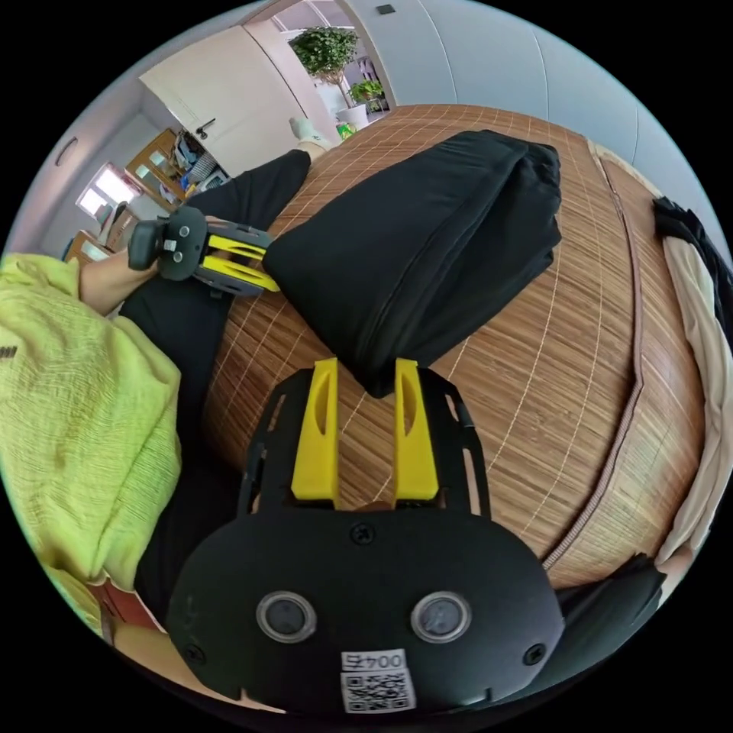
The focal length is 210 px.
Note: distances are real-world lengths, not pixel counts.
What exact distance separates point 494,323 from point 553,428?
115 millimetres

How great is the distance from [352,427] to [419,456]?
14.3 centimetres

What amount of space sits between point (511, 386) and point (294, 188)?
0.571 meters

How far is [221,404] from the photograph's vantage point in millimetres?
290

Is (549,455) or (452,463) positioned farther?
(549,455)

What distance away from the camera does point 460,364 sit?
0.188m

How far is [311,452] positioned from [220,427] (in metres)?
0.305

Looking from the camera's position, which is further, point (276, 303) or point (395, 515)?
point (276, 303)

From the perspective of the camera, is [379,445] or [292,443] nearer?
[292,443]

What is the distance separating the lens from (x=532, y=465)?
0.141 meters

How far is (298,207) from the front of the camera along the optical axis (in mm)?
359

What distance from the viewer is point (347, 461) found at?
200 mm

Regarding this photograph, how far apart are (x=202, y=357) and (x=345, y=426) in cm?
27.8

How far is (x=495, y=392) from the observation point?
0.558 feet

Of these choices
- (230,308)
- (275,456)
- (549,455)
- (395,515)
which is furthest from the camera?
(230,308)

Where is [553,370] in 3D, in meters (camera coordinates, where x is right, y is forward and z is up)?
(0.173, 0.155, 0.001)

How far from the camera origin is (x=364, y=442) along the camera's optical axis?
0.199 metres

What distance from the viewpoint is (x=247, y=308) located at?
0.321 m

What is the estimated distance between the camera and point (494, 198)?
16.1 centimetres

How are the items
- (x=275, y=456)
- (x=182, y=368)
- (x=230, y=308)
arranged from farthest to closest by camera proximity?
(x=230, y=308), (x=182, y=368), (x=275, y=456)

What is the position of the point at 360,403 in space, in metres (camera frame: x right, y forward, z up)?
(-0.009, 0.211, -0.031)

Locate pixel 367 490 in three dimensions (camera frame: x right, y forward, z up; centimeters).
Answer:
(-0.1, 18.5, -11.3)

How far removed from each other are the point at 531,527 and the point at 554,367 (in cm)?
14.8
